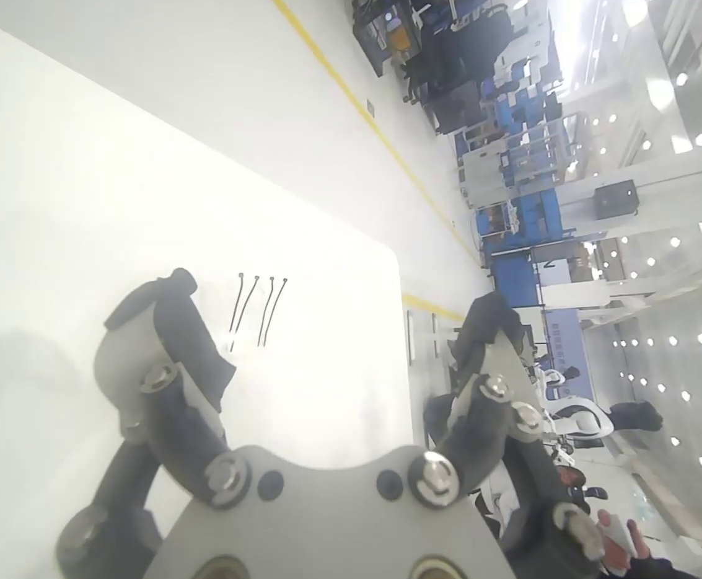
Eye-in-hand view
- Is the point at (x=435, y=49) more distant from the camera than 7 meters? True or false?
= False
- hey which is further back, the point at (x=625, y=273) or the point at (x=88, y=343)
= point at (x=625, y=273)
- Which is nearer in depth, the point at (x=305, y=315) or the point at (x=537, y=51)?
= point at (x=305, y=315)
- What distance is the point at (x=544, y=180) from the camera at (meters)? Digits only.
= 4.85
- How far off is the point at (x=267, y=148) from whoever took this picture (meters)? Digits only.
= 1.29
